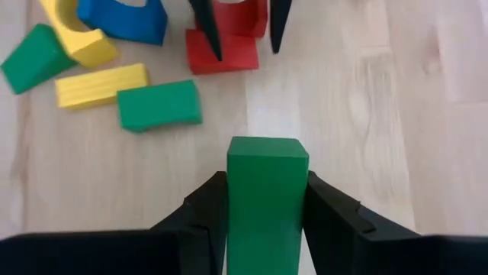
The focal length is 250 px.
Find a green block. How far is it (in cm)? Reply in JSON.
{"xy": [158, 105], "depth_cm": 18.6}
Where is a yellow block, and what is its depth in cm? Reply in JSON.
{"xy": [102, 86], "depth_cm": 20.1}
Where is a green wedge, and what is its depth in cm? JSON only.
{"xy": [34, 62], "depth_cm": 20.2}
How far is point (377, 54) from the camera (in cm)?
22.6
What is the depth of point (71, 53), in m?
0.189
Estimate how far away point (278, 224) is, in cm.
8.9
